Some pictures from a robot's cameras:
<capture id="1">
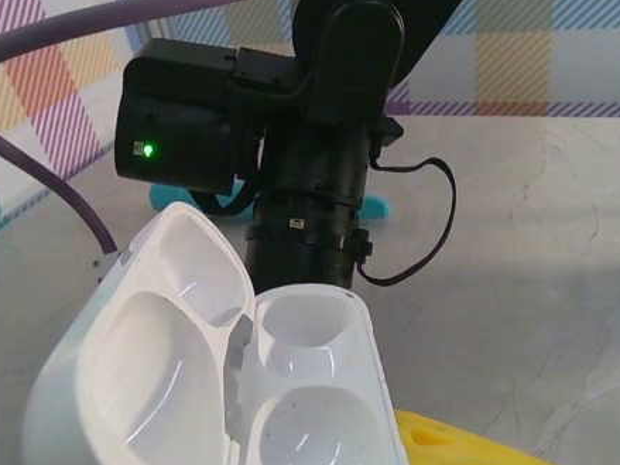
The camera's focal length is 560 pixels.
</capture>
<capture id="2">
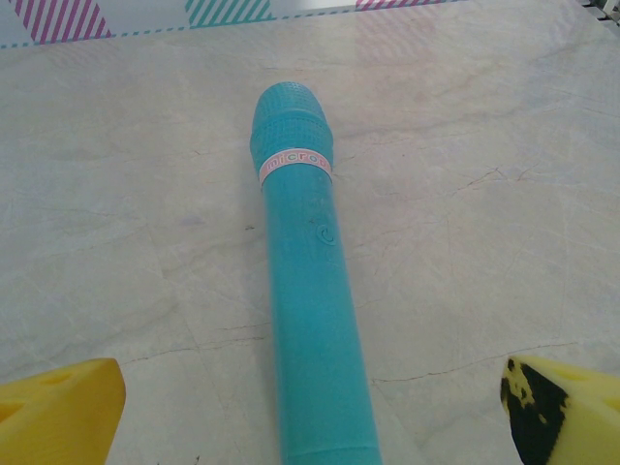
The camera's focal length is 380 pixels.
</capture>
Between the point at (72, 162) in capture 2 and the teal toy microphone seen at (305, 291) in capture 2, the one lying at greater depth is the point at (72, 162) in capture 2.
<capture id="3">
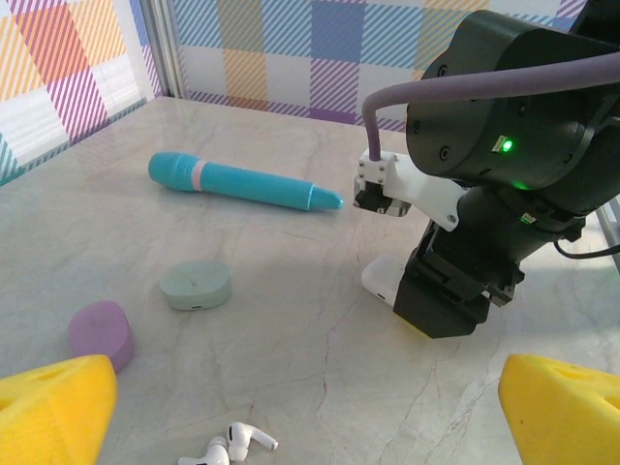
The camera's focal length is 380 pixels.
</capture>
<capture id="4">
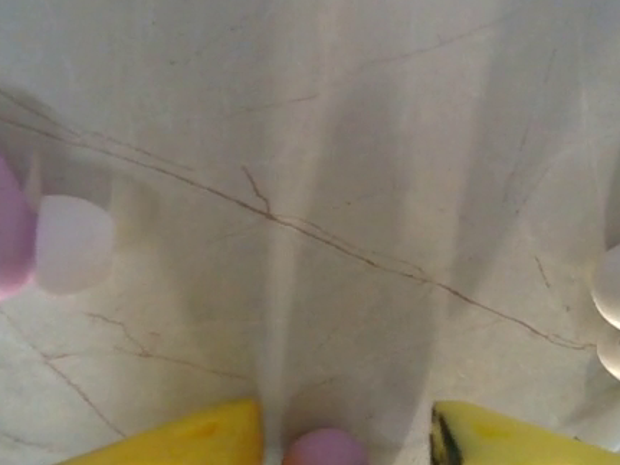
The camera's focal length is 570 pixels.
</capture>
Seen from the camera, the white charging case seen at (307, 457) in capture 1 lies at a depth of 7cm.
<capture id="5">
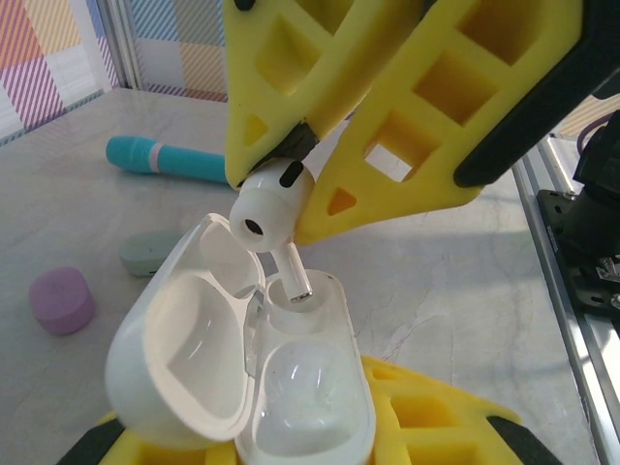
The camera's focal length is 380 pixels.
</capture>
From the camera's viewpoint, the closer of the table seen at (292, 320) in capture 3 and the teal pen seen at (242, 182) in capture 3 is the table.
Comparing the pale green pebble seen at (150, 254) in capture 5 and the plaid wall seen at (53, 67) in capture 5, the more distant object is the plaid wall.
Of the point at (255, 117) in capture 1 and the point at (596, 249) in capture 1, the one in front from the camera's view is the point at (255, 117) in capture 1.
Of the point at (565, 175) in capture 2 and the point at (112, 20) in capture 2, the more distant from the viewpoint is the point at (112, 20) in capture 2.
